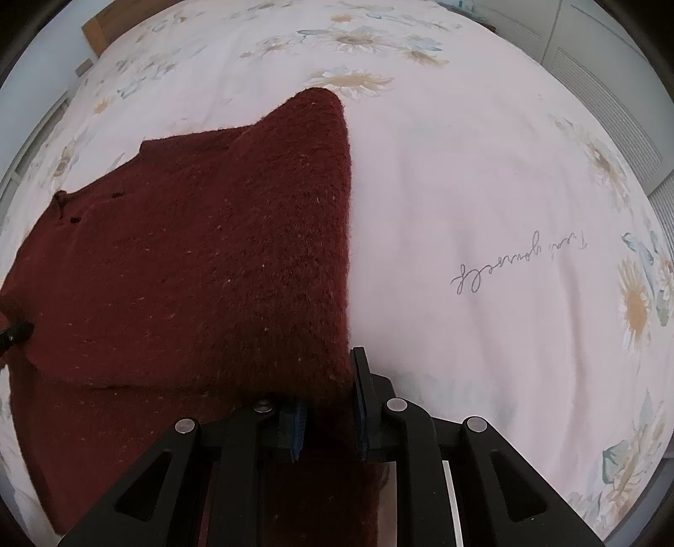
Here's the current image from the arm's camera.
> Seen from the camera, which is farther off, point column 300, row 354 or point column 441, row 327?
Point column 441, row 327
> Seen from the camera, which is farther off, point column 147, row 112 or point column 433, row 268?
Point column 147, row 112
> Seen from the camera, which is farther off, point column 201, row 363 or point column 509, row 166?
Point column 509, row 166
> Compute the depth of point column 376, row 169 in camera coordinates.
0.153m
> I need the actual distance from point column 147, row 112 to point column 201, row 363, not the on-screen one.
0.349m
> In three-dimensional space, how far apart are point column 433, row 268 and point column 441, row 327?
0.032m
